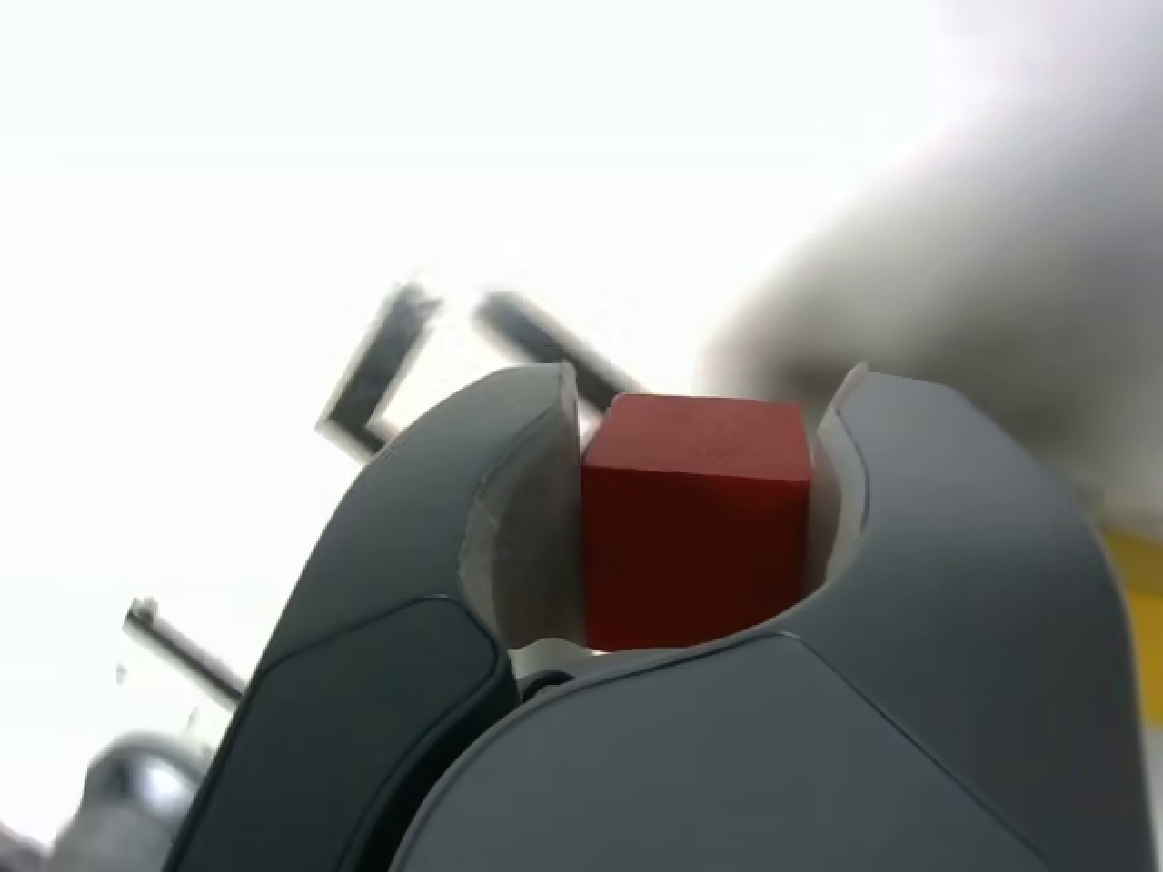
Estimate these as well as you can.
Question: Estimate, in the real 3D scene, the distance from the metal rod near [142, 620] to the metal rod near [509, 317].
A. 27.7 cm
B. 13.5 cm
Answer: A. 27.7 cm

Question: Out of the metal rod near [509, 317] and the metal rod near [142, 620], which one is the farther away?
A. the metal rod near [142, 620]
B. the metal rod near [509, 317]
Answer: A. the metal rod near [142, 620]

